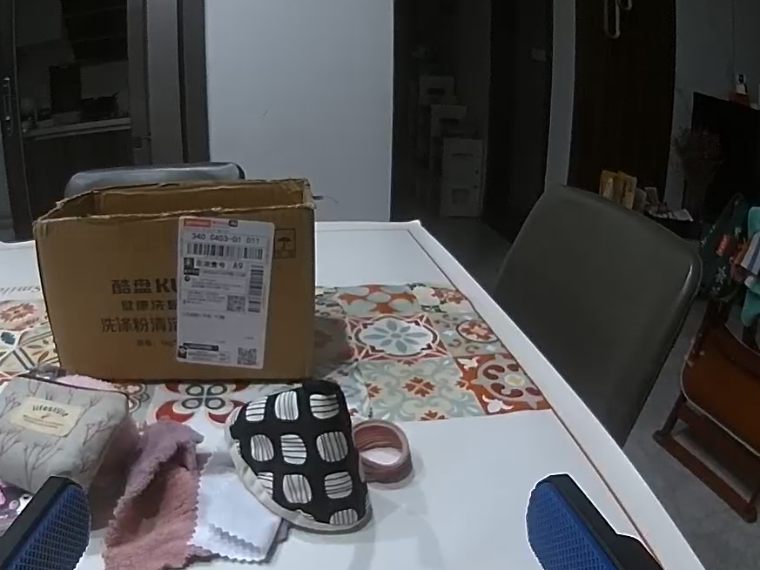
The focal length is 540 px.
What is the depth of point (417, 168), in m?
3.731
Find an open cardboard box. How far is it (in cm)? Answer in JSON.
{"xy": [182, 290], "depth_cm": 41.6}
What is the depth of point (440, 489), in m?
0.335
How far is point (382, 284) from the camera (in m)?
0.664
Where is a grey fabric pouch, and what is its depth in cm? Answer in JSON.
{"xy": [56, 425], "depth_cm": 30.2}
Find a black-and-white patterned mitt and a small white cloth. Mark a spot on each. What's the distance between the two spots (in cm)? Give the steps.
Black-and-white patterned mitt: at (304, 451), depth ≈ 28.9 cm
Small white cloth: at (234, 529), depth ≈ 28.6 cm
Gap in the image plane ≈ 6.1 cm
Depth gap = 28.9 − 28.6 = 0.3 cm
Distance = √(gap in the image plane² + depth gap²) = √(6.1² + 0.3²) = 6.1 cm
